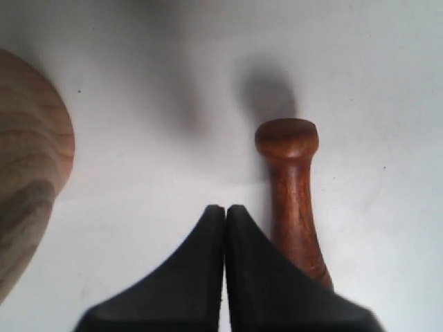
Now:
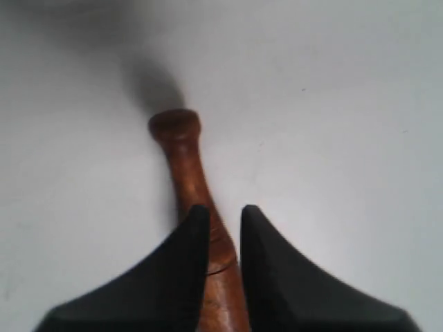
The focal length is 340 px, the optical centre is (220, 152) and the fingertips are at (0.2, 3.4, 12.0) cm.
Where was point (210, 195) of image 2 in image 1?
[314, 225]
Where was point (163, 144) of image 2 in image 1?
[268, 161]
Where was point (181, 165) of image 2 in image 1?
[286, 189]
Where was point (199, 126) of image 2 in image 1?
[314, 143]
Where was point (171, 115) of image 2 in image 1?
[282, 126]
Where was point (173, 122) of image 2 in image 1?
[284, 135]
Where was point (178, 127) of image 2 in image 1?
[289, 142]
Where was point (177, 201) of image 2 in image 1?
[273, 228]
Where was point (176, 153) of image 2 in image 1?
[283, 174]
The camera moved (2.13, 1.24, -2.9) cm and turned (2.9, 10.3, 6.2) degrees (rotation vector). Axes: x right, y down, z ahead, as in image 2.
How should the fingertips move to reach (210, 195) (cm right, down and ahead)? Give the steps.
In image 1: (314, 225)
Lens distortion: small
Without the rotation = (314, 225) rotated by (-2.9, -10.3, -6.2) degrees = (259, 233)
Disparity in x = 259 - 210 = 49 px
Pixels from centre = 259 - 220 = 39 px
Depth = (focal length * move right - pixels from centre * move ahead) / disparity = (340 * 2.13 - 39 * (-2.9)) / 49 = (724.2 - (-113.1)) / 49 = 837.3 / 49 = 17.1 cm
Right of the camera = (x - centre x) * depth / focal length = (210 - 220) * 17.1 / 340 = -0.5 cm
Down from the camera = (y - centre y) * depth / focal length = (195 - 152) * 17.1 / 340 = 2.2 cm
Offset = (right, down, depth) - fingertips = (-0.5, 2.2, 17.1) - (0.2, 3.4, 12.0) = (-0.7, -1.2, 5.1) cm
Would the fingertips close on that exact spot? no
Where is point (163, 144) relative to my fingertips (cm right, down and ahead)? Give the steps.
In image 1: (268, 161)
Lens distortion: small
Without the rotation = (268, 161) rotated by (-2.9, -10.3, -6.2) degrees = (208, 176)
Disparity in x = 208 - 163 = 45 px
Pixels from centre = 208 - 220 = -12 px
Depth = (focal length * move right - pixels from centre * move ahead) / disparity = (340 * 2.13 - (-12) * (-2.9)) / 45 = (724.2 - 34.8) / 45 = 689.4 / 45 = 15.3 cm
Right of the camera = (x - centre x) * depth / focal length = (163 - 220) * 15.3 / 340 = -2.6 cm
Down from the camera = (y - centre y) * depth / focal length = (144 - 152) * 15.3 / 340 = -0.4 cm
Offset = (right, down, depth) - fingertips = (-2.6, -0.4, 15.3) - (0.2, 3.4, 12.0) = (-2.8, -3.8, 3.3) cm
Would the fingertips close on that exact spot? no
